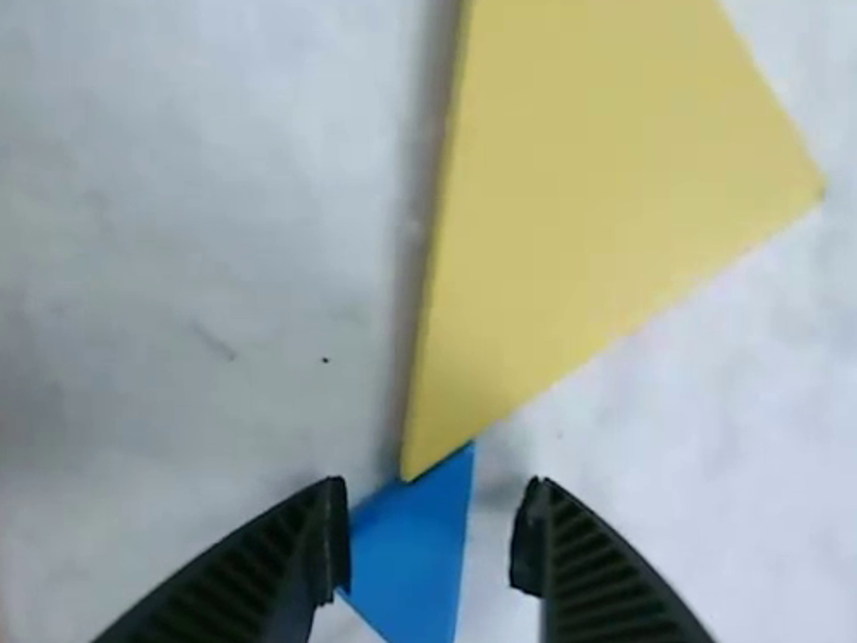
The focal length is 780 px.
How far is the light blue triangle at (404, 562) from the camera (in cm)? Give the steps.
Physical size ≈ 1.7 cm
Endpoints: (351, 557), (462, 569)
Apparent size = √((462 - 351)² + (569 - 557)²) = 112 px
Distance = focal length × physical size / apparent size = 780 × 1.7 / 112 = 11.8 cm
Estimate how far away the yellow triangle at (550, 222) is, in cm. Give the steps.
Physical size ≈ 3.9 cm
Endpoints: (453, 78), (625, 333)
Apparent size = √((625 - 453)² + (333 - 78)²) = 308 px
Distance = focal length × physical size / apparent size = 780 × 3.9 / 308 = 9.9 cm
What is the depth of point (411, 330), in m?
0.11
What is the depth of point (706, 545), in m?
0.12
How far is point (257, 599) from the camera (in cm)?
9.8
